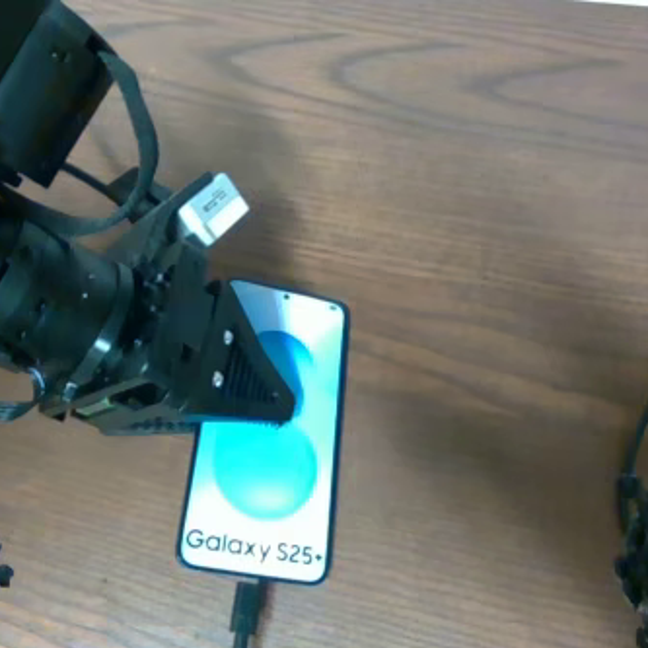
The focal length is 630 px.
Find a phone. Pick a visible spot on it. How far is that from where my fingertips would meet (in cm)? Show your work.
Where the fingertips would meet: pixel (286, 579), depth: about 9.5 cm
Phone: pixel (261, 487), depth: about 32.2 cm
Ahead = object depth - fingertip depth = 32.2 - 9.5 = 22.7 cm
Right of the fingertips: about -1.3 cm
Down from the fingertips: about 3.6 cm
Distance = sqrt(ahead^2 + right^2 + down^2) = sqrt(22.7^2 + (-1.3)^2 + 3.6^2) = 23.0 cm
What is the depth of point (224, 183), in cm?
31.3
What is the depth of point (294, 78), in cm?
47.0
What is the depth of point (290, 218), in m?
0.413
